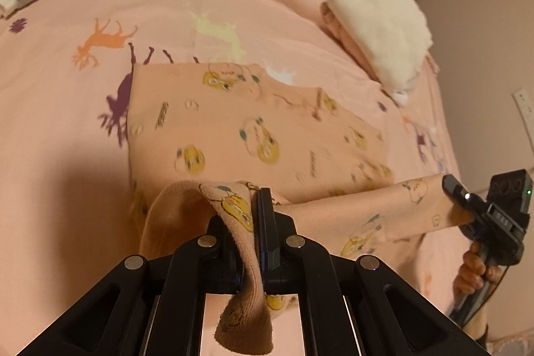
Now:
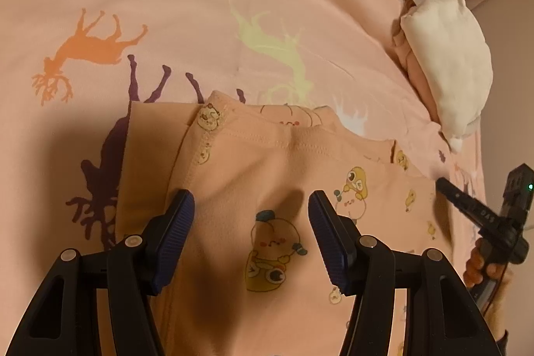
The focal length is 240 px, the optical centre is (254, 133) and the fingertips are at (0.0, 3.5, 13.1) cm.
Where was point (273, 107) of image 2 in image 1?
[216, 64]
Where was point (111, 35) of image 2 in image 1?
[117, 32]
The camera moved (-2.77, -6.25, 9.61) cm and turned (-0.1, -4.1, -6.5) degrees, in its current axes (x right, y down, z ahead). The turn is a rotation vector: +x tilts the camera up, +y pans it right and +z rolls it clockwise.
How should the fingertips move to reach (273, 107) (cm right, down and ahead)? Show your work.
Match in image 1: (216, 64)
Lens distortion: too large to triangulate
Depth by eye ~ 16.0 cm
Right of the camera = (x - centre x) * depth / focal length = (273 - 254) * 16.0 / 240 = 1.3 cm
Down from the camera = (y - centre y) * depth / focal length = (107 - 133) * 16.0 / 240 = -1.7 cm
Offset = (right, down, depth) - fingertips = (1.3, -1.7, 16.0) - (0.0, 3.5, 13.1) = (1.3, -5.2, 2.9) cm
Would the fingertips close on that exact spot? no
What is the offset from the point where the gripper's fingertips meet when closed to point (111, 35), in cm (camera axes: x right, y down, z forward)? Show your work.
Match in image 1: (117, 32)
Lens distortion: too large to triangulate
Depth by eye ~ 12.7 cm
Right of the camera ~ -9.3 cm
Down from the camera ~ -6.4 cm
Offset = (right, down, depth) - fingertips = (-9.3, -6.4, 12.7) - (0.0, 3.5, 13.1) = (-9.3, -9.9, -0.4) cm
Would the fingertips close on that exact spot? no
